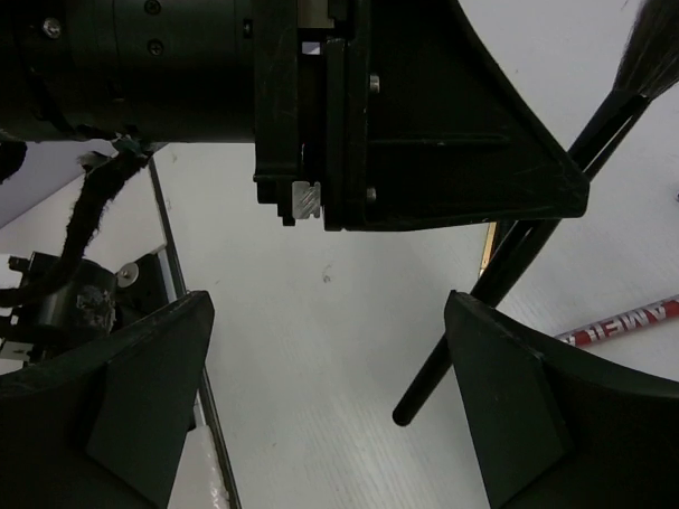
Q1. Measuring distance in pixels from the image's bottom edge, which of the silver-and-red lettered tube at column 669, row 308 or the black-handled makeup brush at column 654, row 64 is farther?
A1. the black-handled makeup brush

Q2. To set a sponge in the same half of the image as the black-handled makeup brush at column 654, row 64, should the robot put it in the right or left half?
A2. right

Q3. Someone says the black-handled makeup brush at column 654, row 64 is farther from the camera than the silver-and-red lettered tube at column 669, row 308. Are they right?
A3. no

